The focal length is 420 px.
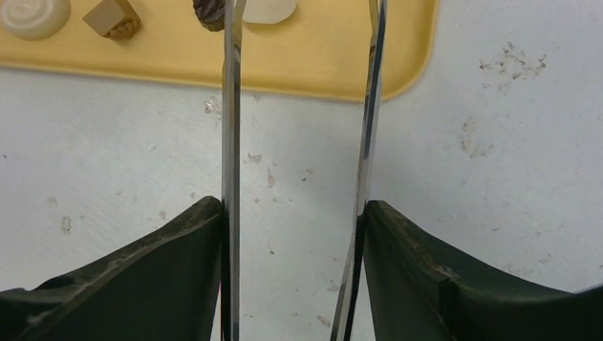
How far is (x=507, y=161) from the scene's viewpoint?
0.246 metres

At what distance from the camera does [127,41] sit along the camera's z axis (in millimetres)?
236

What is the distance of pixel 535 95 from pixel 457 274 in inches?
7.98

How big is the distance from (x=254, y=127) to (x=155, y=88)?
63 mm

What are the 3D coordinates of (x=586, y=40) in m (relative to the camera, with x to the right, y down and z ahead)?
(0.163, -0.074, 0.232)

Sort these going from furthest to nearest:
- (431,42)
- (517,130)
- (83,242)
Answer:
1. (83,242)
2. (517,130)
3. (431,42)

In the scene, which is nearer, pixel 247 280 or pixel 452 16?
pixel 452 16

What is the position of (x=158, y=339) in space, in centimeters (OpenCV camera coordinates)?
(-2.7, 3.2, 8.0)

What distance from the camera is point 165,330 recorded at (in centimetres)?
8.4

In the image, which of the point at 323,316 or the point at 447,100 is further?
the point at 323,316

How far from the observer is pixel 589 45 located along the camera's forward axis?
23.2cm

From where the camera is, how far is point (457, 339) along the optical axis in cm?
6.2

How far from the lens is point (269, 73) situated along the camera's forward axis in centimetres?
23.8

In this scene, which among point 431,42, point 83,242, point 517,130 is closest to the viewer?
point 431,42

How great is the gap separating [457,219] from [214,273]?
17.1cm

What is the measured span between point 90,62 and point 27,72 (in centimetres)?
4.1

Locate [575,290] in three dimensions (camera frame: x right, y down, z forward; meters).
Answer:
(0.172, 0.075, 0.260)

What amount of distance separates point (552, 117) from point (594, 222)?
0.233ft

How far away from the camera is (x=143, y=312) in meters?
0.072

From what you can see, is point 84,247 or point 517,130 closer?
point 517,130

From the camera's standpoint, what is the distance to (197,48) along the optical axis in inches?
9.30

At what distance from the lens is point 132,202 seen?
0.258 m

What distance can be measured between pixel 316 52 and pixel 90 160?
0.501 ft
